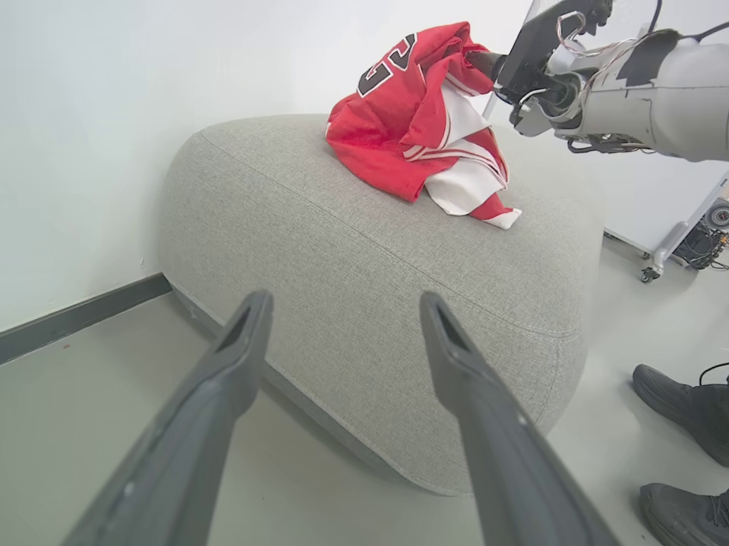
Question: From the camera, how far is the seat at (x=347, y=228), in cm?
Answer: approx. 39.4 centimeters

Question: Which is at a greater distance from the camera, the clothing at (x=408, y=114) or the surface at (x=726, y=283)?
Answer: the surface at (x=726, y=283)

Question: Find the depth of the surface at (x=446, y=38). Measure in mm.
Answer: approx. 423 millimeters

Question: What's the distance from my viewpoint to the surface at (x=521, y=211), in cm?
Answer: approx. 46.4 centimeters

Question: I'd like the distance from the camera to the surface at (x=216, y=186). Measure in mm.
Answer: approx. 442 millimeters

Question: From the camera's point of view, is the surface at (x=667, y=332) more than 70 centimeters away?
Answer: yes

